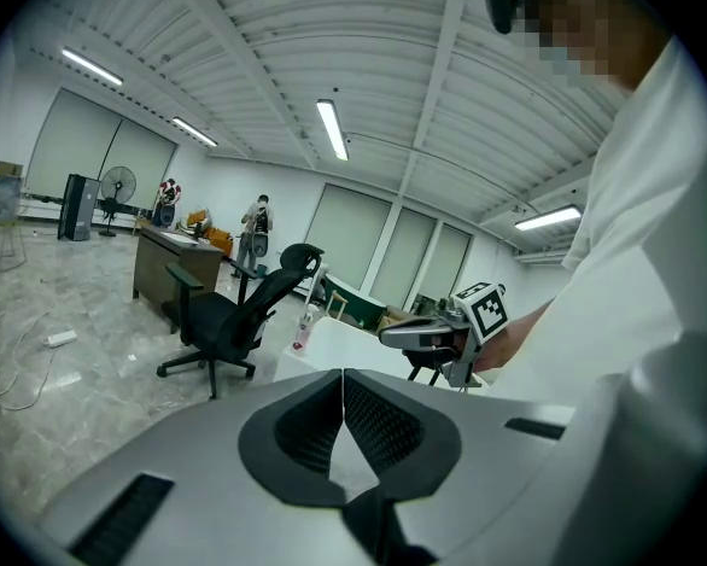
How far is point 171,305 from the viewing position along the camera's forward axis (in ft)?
2.555

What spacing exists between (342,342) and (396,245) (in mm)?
2954

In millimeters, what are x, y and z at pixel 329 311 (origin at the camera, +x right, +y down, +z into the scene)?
(-280, 347, 2146)

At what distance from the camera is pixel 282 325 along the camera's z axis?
216.0cm

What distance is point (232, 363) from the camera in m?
1.079

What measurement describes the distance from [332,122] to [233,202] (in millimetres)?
3405

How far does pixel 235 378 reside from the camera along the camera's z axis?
1.067 meters

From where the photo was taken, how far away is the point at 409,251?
11.993 ft

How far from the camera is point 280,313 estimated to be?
248.8cm

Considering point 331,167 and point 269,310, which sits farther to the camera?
point 331,167

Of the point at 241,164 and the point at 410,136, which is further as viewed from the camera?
the point at 241,164

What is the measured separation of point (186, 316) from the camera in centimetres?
69.1

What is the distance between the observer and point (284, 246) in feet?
12.339

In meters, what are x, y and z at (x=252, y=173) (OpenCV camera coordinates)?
(-2.423, -2.709, 3.699)

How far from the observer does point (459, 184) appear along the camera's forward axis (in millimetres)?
2546

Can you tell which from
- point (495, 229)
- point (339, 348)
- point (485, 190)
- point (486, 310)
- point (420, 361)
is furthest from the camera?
point (495, 229)

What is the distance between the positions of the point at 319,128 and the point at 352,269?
8.624ft

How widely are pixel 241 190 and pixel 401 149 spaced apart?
372.3cm

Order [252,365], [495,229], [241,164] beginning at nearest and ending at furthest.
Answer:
[252,365], [495,229], [241,164]

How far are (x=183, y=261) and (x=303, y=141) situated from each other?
2.785 metres

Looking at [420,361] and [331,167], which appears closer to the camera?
[420,361]

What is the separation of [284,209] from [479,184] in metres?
3.726

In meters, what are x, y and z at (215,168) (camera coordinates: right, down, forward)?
(-3.732, -3.186, 3.745)
